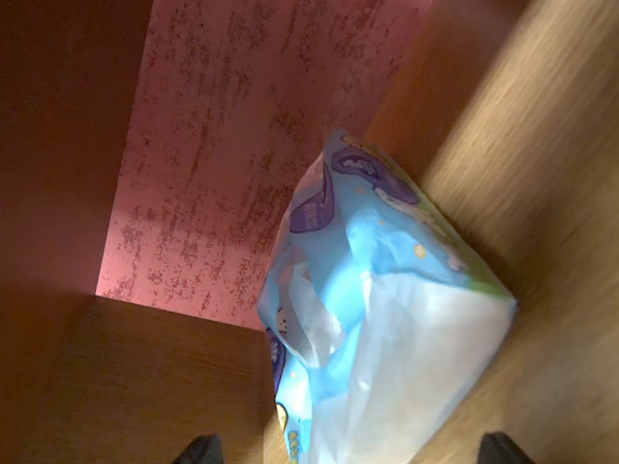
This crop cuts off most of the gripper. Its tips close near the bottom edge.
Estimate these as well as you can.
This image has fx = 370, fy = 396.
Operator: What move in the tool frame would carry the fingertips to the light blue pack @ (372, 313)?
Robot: Right: 0.7 cm, up: 3.0 cm and forward: 1.9 cm
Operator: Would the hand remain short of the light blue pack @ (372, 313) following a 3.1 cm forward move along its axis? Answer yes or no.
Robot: No
